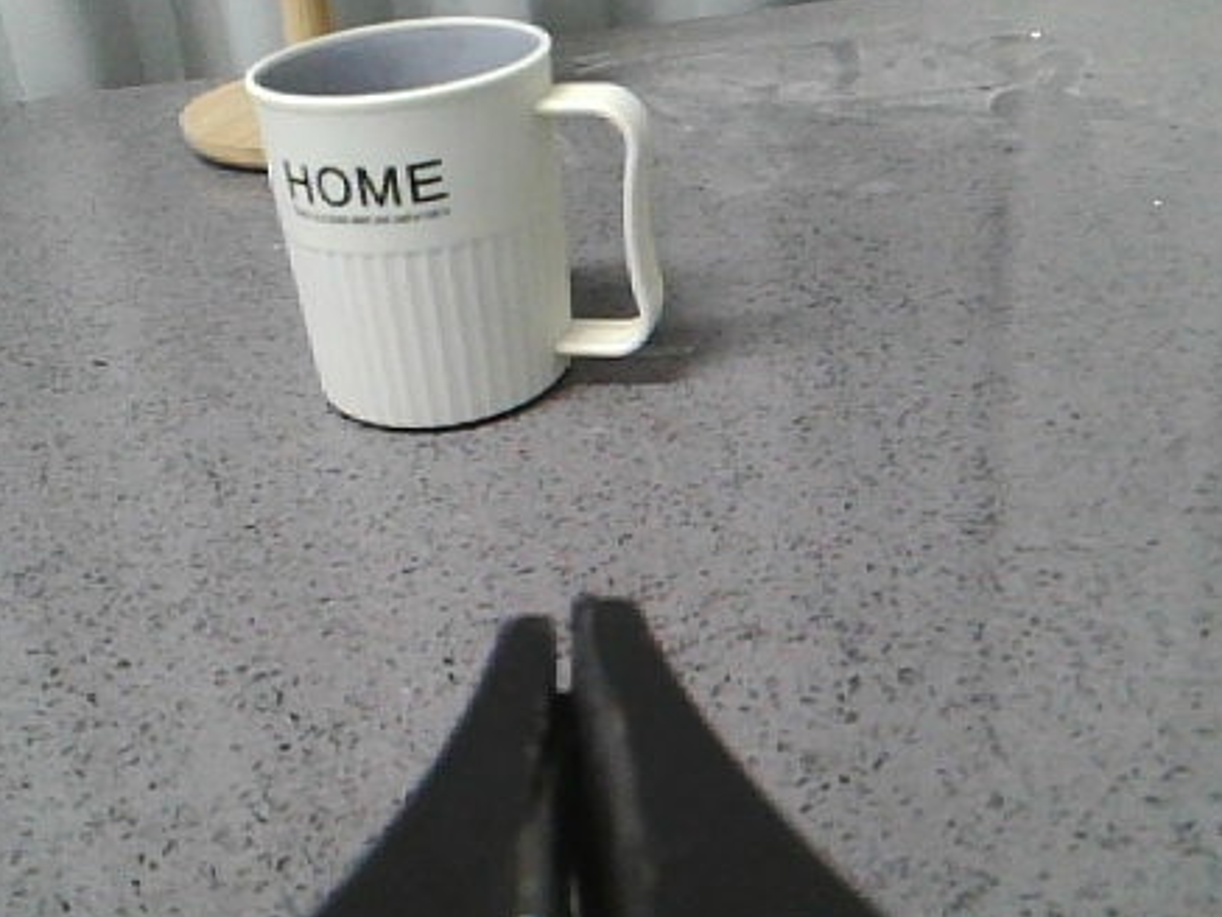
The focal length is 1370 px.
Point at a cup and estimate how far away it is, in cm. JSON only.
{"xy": [418, 174], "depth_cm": 34.6}
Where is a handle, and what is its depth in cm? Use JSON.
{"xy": [611, 104], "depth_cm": 35.6}
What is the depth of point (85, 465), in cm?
38.5
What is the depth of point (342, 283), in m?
0.37
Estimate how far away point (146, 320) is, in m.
0.47
